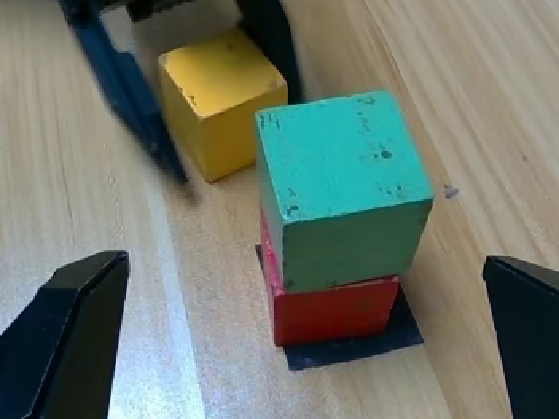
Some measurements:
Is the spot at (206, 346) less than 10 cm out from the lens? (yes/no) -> No
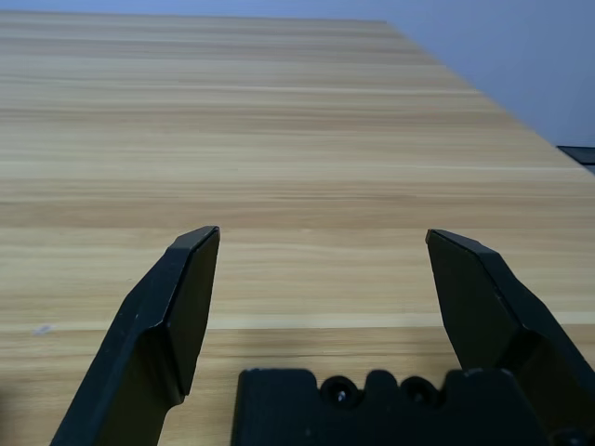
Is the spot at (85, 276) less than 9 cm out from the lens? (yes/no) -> No
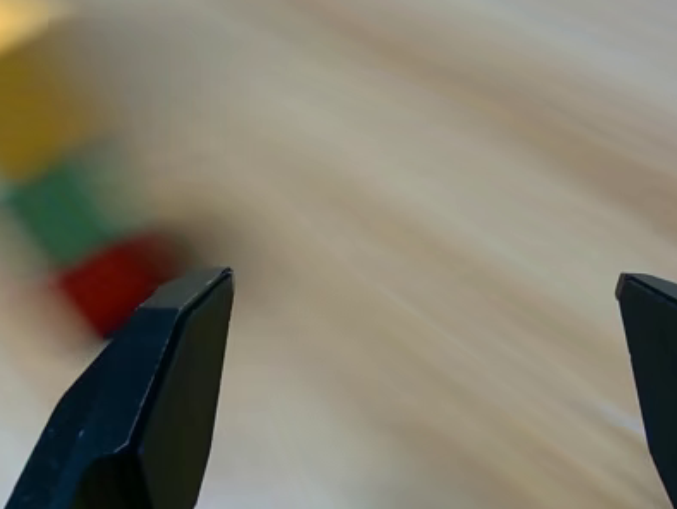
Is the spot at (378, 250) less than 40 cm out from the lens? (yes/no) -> Yes
